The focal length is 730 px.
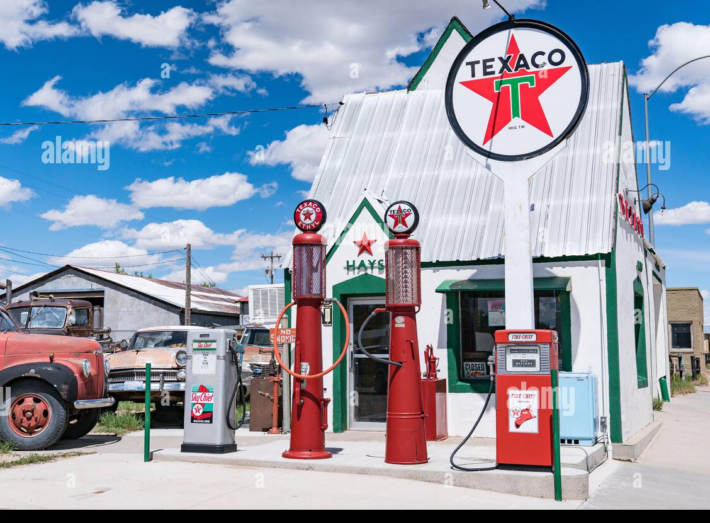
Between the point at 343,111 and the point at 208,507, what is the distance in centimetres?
1036

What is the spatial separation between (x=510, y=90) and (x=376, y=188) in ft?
14.9

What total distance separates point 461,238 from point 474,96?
3.18m

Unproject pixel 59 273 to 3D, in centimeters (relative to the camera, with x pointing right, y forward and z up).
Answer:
(-1467, 3615, -61)

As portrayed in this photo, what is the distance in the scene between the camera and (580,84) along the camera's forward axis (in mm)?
9073

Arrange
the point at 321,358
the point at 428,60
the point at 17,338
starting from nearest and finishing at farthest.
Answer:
the point at 321,358
the point at 17,338
the point at 428,60

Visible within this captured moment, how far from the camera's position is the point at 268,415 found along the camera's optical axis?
41.6 ft

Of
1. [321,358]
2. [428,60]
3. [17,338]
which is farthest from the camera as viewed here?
[428,60]

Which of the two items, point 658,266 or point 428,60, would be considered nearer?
point 428,60

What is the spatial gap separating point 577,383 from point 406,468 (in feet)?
11.0

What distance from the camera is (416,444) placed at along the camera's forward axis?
28.8ft

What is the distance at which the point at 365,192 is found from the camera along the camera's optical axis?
12928 millimetres

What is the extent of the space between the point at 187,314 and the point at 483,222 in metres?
23.6

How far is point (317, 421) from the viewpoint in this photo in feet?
30.8

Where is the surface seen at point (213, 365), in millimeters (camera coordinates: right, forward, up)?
(-1946, 9978, -1429)

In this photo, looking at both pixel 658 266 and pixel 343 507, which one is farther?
pixel 658 266

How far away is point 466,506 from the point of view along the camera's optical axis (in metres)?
7.17

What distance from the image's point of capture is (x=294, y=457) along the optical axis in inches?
364

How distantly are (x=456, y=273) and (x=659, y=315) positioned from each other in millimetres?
10887

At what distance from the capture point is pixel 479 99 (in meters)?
9.77

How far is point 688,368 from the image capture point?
110 ft

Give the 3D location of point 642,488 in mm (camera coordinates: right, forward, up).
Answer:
(3398, 8581, -2678)
